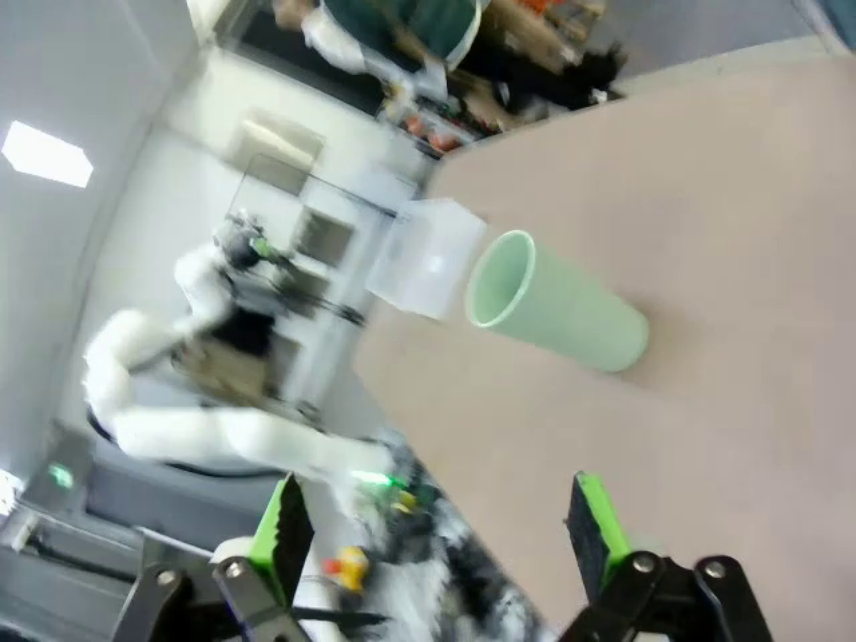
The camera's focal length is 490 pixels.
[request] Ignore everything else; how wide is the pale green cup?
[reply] The span of the pale green cup from edge to edge is 7.3 cm.
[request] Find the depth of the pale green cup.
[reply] The pale green cup appears at a camera distance of 36.1 cm.
